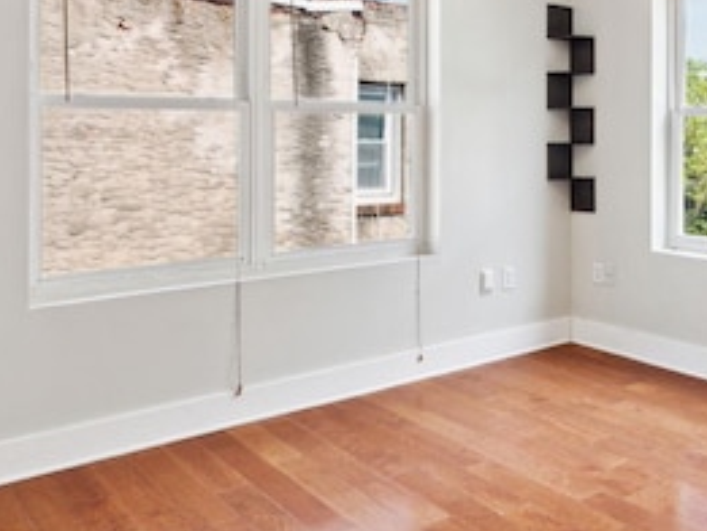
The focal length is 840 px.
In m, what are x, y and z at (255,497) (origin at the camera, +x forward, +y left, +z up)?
(3.20, 0.30, -0.77)

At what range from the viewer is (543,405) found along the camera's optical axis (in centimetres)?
386

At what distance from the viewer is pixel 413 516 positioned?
2922 millimetres

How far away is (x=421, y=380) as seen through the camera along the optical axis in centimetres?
436

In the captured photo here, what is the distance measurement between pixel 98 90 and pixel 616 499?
2514mm

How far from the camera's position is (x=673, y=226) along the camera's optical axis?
4369 millimetres

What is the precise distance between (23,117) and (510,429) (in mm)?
2227

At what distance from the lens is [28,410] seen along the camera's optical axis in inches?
139

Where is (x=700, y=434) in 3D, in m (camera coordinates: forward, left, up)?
(3.37, -1.42, -0.70)

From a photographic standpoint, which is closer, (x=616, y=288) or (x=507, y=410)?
(x=507, y=410)

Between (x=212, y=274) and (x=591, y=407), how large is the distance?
1770 mm

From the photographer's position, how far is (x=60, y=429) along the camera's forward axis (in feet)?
11.8

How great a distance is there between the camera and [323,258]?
13.8 feet

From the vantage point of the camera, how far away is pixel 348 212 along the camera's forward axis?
4.24 metres

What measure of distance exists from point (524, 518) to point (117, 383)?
5.67 ft

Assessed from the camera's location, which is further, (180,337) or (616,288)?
(616,288)

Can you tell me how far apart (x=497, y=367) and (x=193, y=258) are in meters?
1.64

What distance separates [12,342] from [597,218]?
9.41 feet

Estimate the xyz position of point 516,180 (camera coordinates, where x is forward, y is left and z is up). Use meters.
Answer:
(4.60, -0.90, 0.47)

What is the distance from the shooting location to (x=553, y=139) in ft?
15.5
